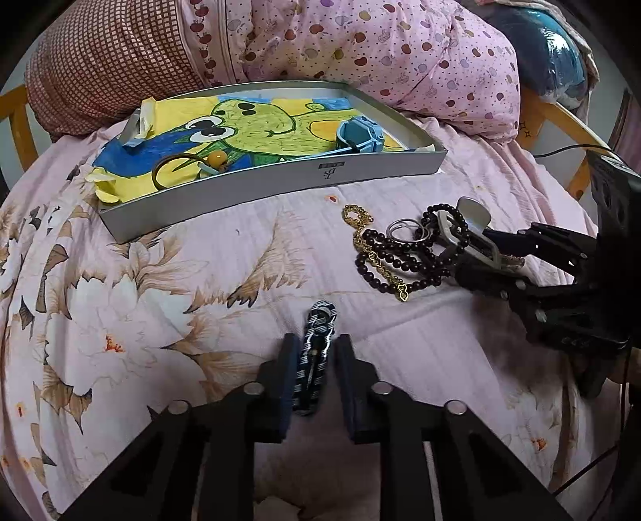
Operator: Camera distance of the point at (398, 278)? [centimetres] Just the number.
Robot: 15.1
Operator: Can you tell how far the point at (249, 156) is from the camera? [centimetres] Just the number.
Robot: 21.3
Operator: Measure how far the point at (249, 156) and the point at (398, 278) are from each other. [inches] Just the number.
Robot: 7.0
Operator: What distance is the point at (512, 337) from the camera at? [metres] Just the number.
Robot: 0.133
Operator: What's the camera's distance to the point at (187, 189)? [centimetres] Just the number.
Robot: 14.2
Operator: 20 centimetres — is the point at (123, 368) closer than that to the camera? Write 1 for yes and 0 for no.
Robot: 1
